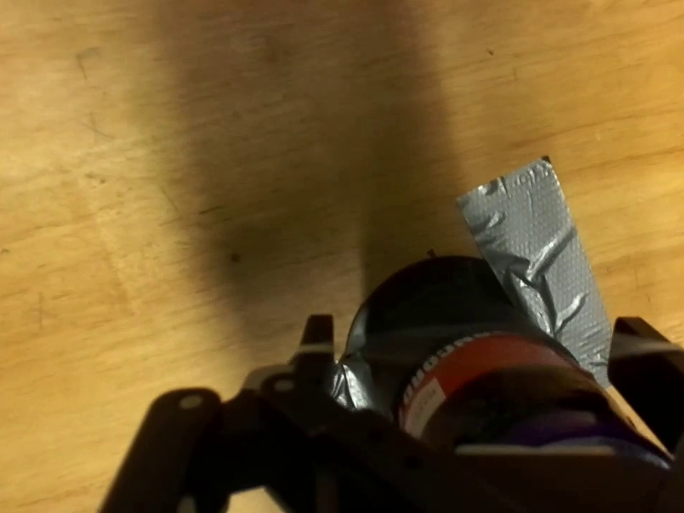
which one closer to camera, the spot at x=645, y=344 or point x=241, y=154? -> the spot at x=645, y=344
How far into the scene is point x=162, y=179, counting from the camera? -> 23.5 cm
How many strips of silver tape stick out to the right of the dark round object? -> One strip sticks out on that side.
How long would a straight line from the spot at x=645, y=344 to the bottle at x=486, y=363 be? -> 4.8 cm
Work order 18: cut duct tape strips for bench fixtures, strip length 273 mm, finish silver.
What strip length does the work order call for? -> The work order calls for a strip length of 273 mm.
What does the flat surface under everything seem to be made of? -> It seems to be made of light-coloured wood.
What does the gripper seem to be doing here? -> Gripping a dark, rounded object
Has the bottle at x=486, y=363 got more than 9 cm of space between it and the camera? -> yes
